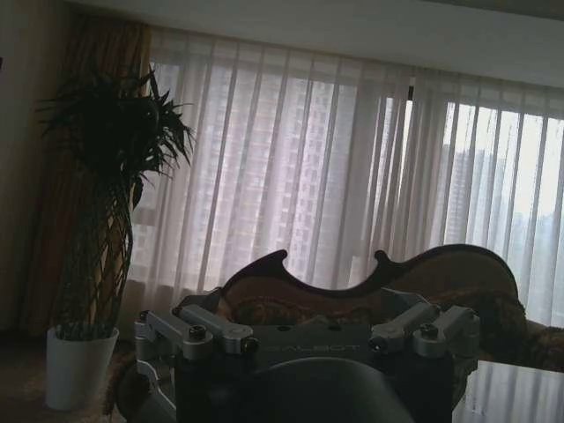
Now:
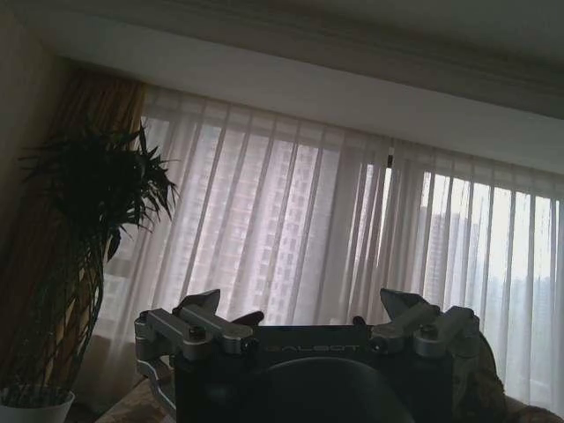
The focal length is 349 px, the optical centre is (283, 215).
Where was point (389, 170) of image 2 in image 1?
[409, 103]
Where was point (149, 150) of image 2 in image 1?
[161, 94]
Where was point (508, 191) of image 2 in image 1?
[540, 118]
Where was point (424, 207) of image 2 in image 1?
[447, 141]
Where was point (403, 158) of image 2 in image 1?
[425, 88]
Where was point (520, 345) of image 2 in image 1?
[543, 274]
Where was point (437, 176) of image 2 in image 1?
[462, 106]
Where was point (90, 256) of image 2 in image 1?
[116, 204]
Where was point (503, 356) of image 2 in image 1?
[526, 283]
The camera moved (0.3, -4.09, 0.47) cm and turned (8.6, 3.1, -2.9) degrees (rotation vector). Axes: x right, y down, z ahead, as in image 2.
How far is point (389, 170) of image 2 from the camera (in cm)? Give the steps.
Match in image 1: (409, 103)
Lens distortion: small
Without the rotation = (409, 103) rotated by (-8.6, -3.1, 2.9) degrees = (388, 166)
Disparity in y = 166 - 170 = -4 px, too small to triangulate
Depth ≈ 276.0 cm
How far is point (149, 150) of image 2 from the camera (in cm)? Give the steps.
Match in image 1: (161, 94)
Lens distortion: small
Without the rotation = (161, 94) rotated by (-8.6, -3.1, 2.9) degrees = (150, 142)
Disparity in y = 142 - 150 = -8 px, too small to triangulate
Depth ≈ 255.7 cm
